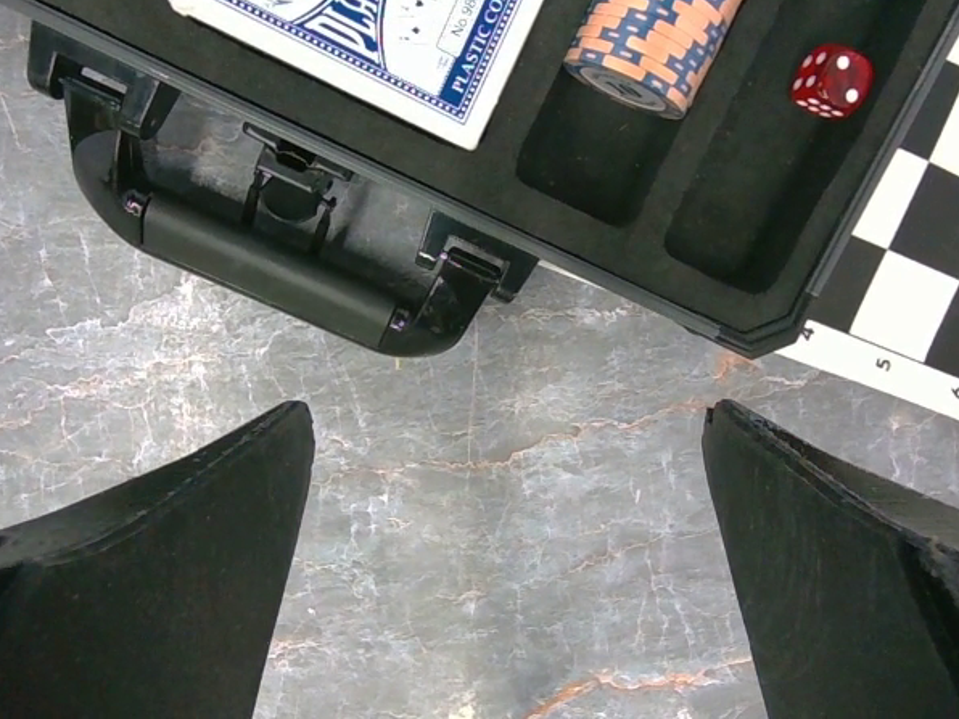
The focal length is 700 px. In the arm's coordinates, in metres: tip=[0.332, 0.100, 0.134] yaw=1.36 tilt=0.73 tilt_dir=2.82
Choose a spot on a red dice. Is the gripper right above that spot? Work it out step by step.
Red dice: pixel (832, 82)
Where the gripper would land: (478, 325)
Error right in the image ≈ 0.111 m
Error up in the image ≈ 0.084 m
Image right, in the arm's axes = (cos(yaw), sin(yaw)) = (cos(1.36), sin(1.36)) = (0.209, 0.978)
Image up, in the arm's axes = (-sin(yaw), cos(yaw)) = (-0.978, 0.209)
Move = error right × image right + error up × image up = 0.111 × (0.209, 0.978) + 0.084 × (-0.978, 0.209) = (-0.059, 0.126) m
New position = tip + move = (0.332, 0.100) + (-0.059, 0.126) = (0.273, 0.226) m
Length of the move = √((-0.059)² + 0.126²) = 0.139 m
Lined up (within 0.02 m)? 0.139 ≥ 0.02, so no
